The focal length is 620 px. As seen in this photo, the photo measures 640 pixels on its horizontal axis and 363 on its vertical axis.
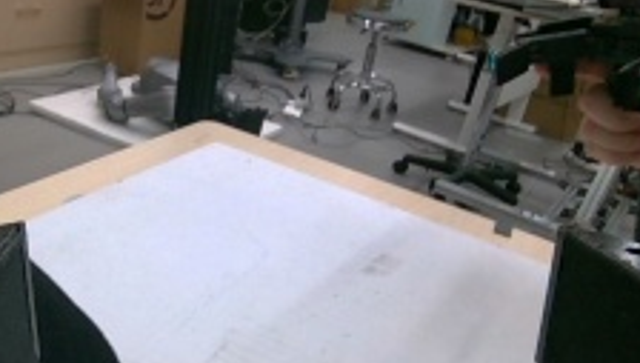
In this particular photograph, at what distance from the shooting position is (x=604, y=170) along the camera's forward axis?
7.376 ft

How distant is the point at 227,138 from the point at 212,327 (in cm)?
45.6

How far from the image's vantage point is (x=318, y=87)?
11.971 feet

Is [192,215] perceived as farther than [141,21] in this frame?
No

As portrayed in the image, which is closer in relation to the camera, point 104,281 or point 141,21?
point 104,281

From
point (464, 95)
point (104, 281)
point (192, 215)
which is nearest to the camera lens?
point (104, 281)

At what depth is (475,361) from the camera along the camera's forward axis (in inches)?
20.31

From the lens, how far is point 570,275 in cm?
10.4

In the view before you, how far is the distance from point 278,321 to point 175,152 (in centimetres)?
37.0

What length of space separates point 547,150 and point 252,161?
2832 millimetres

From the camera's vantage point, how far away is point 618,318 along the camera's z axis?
0.299 ft

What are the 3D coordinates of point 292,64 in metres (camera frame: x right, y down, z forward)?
(-0.178, -0.699, 3.803)

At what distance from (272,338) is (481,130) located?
7.561 feet

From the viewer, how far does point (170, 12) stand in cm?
317.5

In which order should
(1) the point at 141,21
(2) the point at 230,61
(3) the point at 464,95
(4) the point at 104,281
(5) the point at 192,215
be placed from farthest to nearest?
(3) the point at 464,95 > (2) the point at 230,61 > (1) the point at 141,21 > (5) the point at 192,215 > (4) the point at 104,281

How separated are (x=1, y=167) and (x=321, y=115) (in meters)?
1.621

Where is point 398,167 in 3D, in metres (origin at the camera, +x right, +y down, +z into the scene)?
(0.314, -0.055, 2.672)

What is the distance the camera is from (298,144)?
2.746 meters

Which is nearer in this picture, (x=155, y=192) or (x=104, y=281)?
(x=104, y=281)

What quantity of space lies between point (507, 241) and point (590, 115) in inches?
10.90

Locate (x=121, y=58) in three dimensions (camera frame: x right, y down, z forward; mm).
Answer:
(-1038, -642, 3166)

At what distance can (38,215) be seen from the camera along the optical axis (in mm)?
573

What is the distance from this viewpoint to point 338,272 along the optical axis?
59.6 cm
